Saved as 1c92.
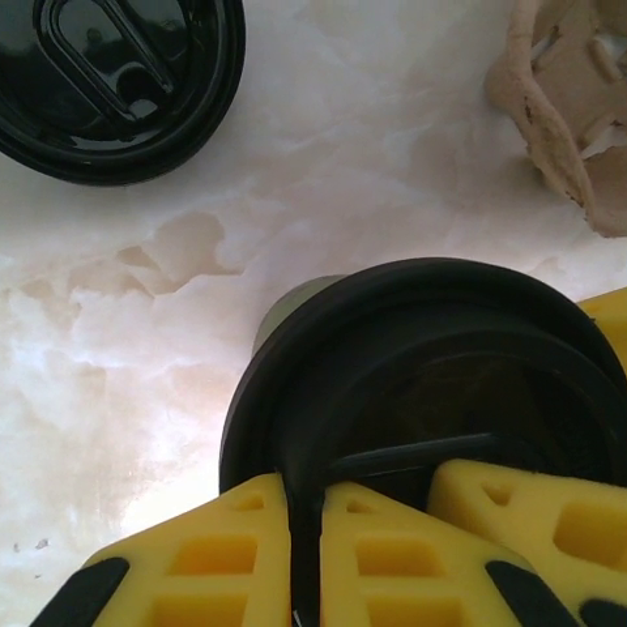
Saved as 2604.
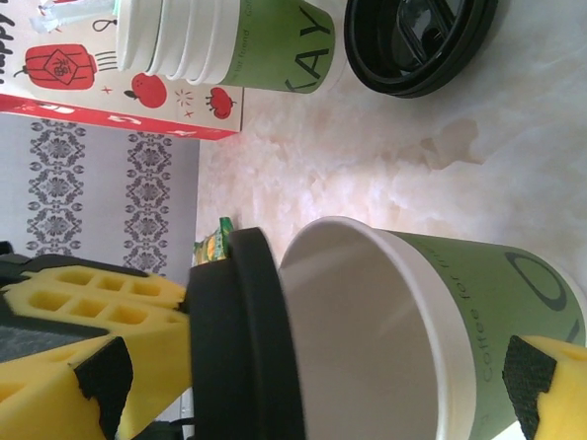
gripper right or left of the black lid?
left
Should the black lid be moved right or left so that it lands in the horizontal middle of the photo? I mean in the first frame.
right
